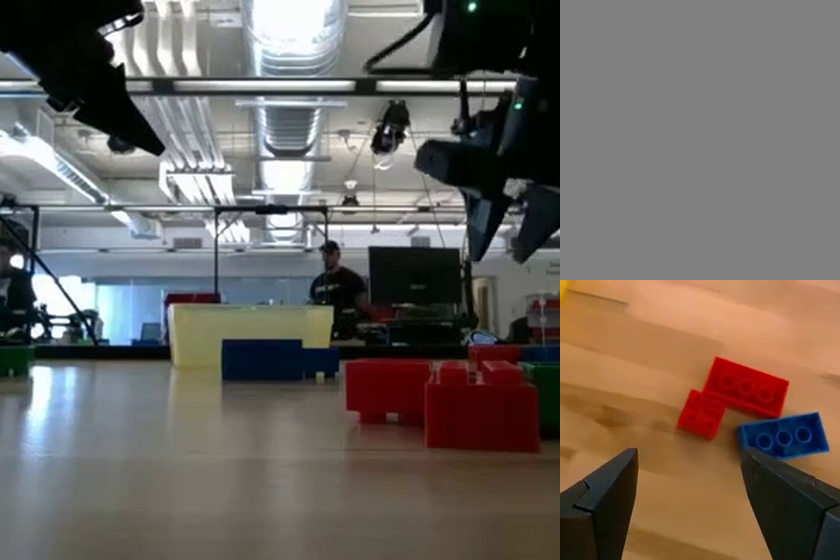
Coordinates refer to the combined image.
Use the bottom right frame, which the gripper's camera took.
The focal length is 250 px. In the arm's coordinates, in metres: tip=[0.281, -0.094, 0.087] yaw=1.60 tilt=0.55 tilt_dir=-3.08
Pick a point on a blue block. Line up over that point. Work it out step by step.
Blue block: pixel (784, 434)
Going straight down, the gripper lands at: (687, 463)
Gap right in the picture: about 0.078 m
Gap up in the picture: about 0.024 m
Picture right, in the arm's axes = (cos(yaw), sin(yaw)) = (cos(1.60), sin(1.60)) = (-0.029, 1.000)
Picture up, in the arm's axes = (-sin(yaw), cos(yaw)) = (-1.000, -0.029)
Move = gap right * picture right + gap up * picture up = 0.078 * (-0.029, 1.000) + 0.024 * (-1.000, -0.029) = (-0.026, 0.077) m
Target = tip + move = (0.281, -0.094) + (-0.026, 0.077) = (0.255, -0.017) m
Length of the move = sqrt((-0.026)^2 + 0.077^2) = 0.081 m
Already lined up (within 0.02 m)? 0.081 >= 0.02, so no
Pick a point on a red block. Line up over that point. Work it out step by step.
Red block: pixel (735, 393)
Going straight down, the gripper lands at: (687, 463)
Gap right in the picture: about 0.042 m
Gap up in the picture: about 0.059 m
Picture right, in the arm's axes = (cos(yaw), sin(yaw)) = (cos(1.60), sin(1.60)) = (-0.029, 1.000)
Picture up, in the arm's axes = (-sin(yaw), cos(yaw)) = (-1.000, -0.029)
Move = gap right * picture right + gap up * picture up = 0.042 * (-0.029, 1.000) + 0.059 * (-1.000, -0.029) = (-0.060, 0.040) m
Target = tip + move = (0.281, -0.094) + (-0.060, 0.040) = (0.221, -0.054) m
Length of the move = sqrt((-0.060)^2 + 0.040^2) = 0.072 m
Already lined up (within 0.02 m)? 0.072 >= 0.02, so no
